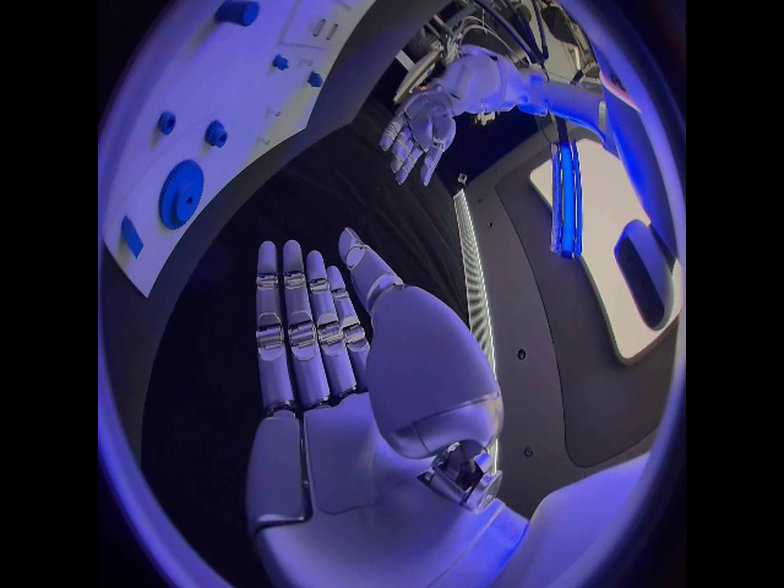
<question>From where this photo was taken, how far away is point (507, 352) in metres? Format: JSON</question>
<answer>{"value_m": 1.11}</answer>
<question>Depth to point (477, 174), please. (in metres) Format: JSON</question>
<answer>{"value_m": 2.48}</answer>
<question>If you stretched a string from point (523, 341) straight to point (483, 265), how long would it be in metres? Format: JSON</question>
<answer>{"value_m": 0.87}</answer>
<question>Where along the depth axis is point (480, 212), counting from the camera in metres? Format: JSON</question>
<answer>{"value_m": 2.09}</answer>
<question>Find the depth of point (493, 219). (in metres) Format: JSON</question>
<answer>{"value_m": 1.84}</answer>
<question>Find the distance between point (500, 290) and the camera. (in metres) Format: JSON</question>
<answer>{"value_m": 1.40}</answer>
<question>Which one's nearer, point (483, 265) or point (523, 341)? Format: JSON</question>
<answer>{"value": "point (523, 341)"}</answer>
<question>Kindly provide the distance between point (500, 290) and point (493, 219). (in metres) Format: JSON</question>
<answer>{"value_m": 0.92}</answer>
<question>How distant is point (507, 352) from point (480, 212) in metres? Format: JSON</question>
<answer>{"value_m": 1.70}</answer>
